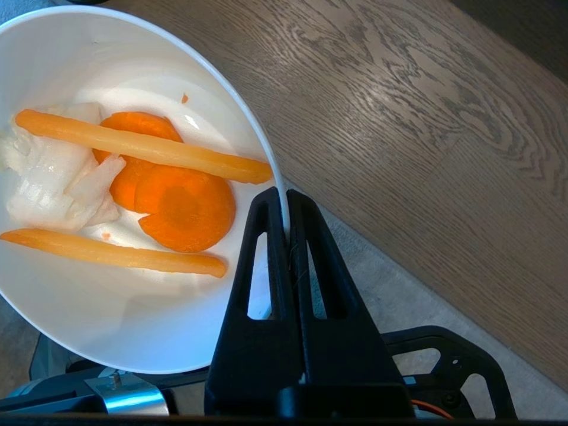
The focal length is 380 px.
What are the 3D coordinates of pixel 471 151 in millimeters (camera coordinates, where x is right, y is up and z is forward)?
(346, 115, 734)

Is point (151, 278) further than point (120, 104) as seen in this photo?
Yes

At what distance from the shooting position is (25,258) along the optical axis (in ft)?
0.459

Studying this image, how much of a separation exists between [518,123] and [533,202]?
15.0 centimetres

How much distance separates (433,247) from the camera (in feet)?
2.506

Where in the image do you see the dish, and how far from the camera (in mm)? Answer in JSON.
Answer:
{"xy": [51, 296], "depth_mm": 142}

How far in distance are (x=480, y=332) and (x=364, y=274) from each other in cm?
25.1

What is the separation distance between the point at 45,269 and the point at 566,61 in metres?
0.857

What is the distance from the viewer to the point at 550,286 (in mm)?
758

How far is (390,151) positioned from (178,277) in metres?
0.647

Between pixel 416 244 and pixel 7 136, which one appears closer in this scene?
pixel 7 136

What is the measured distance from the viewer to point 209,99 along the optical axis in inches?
5.35

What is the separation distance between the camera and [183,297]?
0.160 meters

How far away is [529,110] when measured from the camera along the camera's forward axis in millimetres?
717

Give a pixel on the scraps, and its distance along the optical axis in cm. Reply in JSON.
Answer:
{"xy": [139, 183], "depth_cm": 14.4}

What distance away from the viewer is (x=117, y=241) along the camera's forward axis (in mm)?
157

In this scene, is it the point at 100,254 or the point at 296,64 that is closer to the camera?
the point at 100,254

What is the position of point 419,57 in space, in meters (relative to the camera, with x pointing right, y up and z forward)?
(0.246, 0.285, 0.718)

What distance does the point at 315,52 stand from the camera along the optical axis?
729mm
